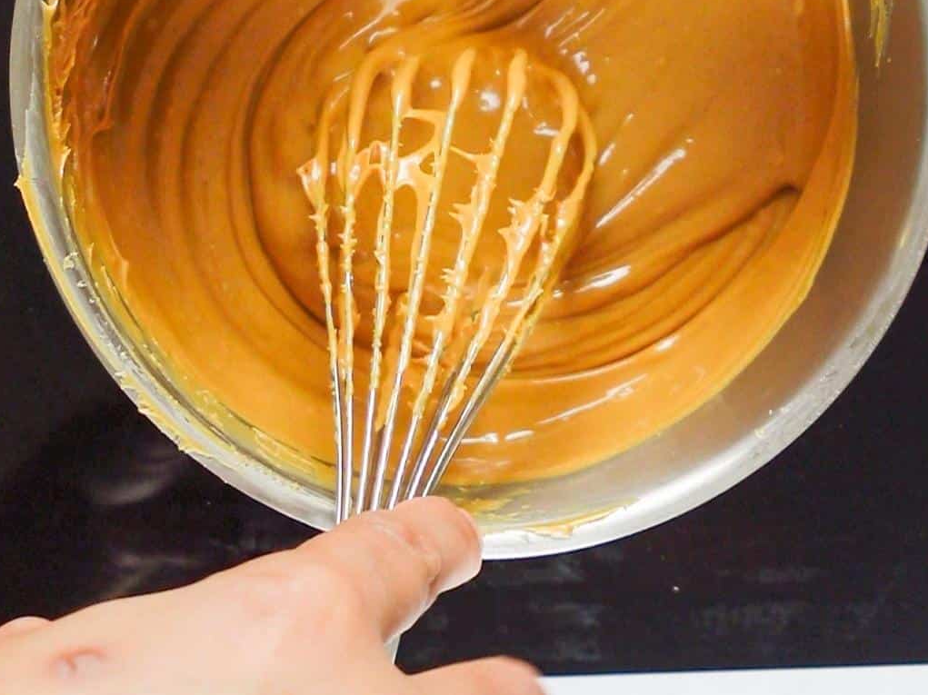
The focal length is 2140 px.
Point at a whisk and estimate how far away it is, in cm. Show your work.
Pixel: (437, 247)
Edges: (372, 509), (483, 44)
Span in the image = √((483 − 372)² + (509 − 44)²) = 478 px
True span ≈ 9.1 cm
Distance from the camera = focal length × true span ÷ span in the image = 2140 × 9.1 ÷ 478 = 40.7 cm
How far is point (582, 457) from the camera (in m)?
0.403
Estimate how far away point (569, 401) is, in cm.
40.8
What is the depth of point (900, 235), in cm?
37.4
